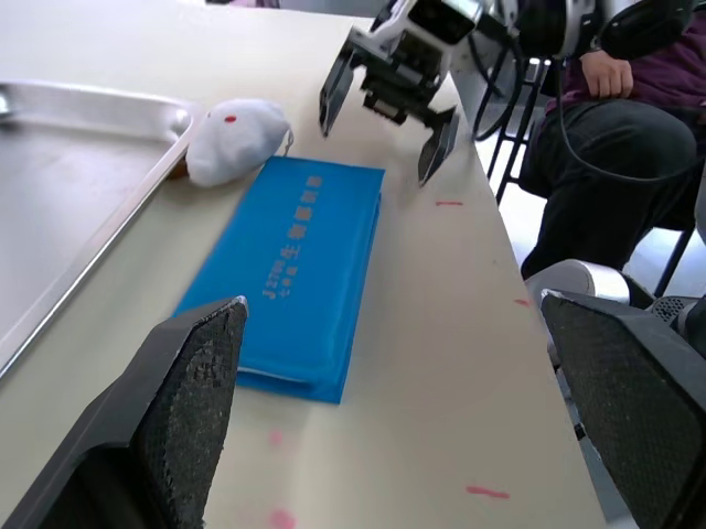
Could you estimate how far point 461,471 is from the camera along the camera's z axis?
6.79 inches

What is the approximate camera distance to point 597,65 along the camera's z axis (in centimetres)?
90.5

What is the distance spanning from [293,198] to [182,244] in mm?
72

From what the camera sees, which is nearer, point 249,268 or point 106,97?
point 249,268

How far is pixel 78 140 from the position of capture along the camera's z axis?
34.3 centimetres

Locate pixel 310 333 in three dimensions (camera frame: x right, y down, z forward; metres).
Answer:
(-0.020, 0.031, 0.194)

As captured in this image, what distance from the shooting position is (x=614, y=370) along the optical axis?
75mm

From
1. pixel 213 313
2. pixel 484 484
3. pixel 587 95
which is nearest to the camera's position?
pixel 213 313

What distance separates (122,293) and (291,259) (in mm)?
91

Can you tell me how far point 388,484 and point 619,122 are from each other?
86.5 centimetres

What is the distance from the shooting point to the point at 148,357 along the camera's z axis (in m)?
0.07

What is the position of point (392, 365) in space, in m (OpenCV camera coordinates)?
(0.018, 0.049, 0.206)

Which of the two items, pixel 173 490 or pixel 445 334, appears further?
pixel 445 334

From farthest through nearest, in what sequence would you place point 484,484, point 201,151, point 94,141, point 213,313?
point 94,141
point 201,151
point 484,484
point 213,313

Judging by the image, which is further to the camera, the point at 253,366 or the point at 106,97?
the point at 106,97

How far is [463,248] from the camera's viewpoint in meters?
0.28

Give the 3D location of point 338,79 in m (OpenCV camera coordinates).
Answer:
(-0.012, -0.133, 0.310)

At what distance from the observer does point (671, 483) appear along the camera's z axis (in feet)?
0.20

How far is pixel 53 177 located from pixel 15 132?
87 millimetres

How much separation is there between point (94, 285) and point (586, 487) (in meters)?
0.25

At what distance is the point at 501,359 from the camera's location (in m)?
0.21

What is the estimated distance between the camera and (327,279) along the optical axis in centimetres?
21.9

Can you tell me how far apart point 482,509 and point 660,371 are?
0.12m
